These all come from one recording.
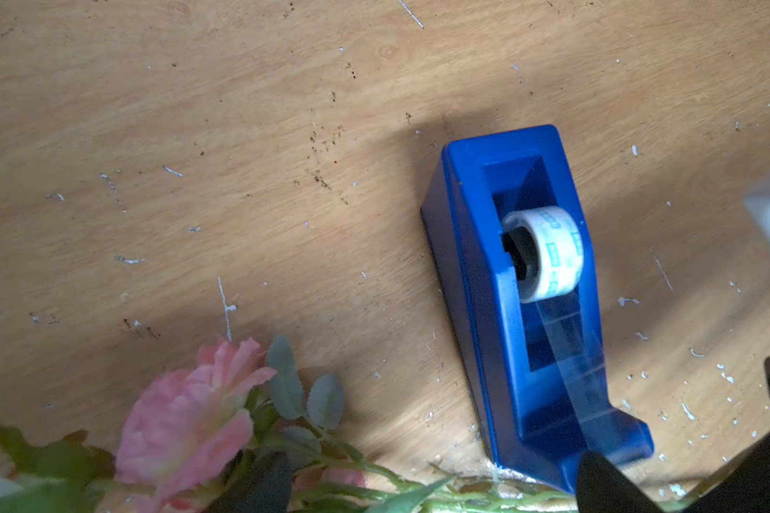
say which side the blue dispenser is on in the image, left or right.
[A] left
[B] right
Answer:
[B] right
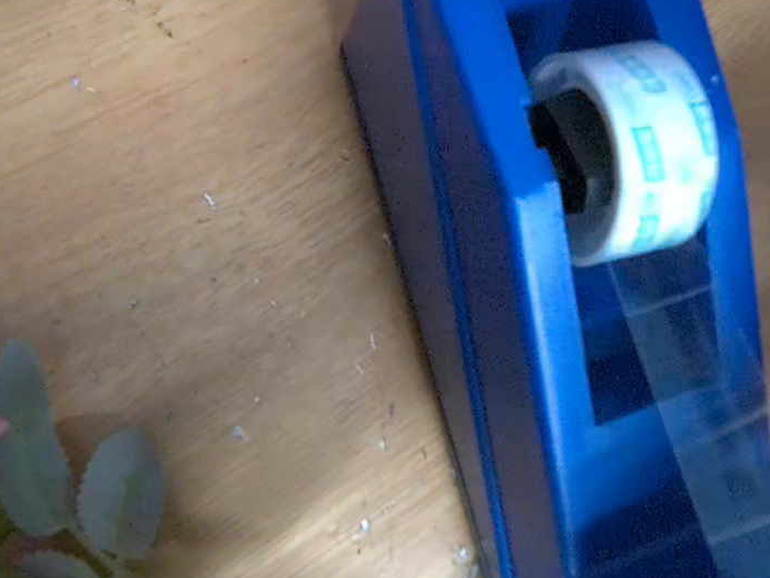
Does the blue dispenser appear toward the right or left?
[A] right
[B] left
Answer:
[A] right
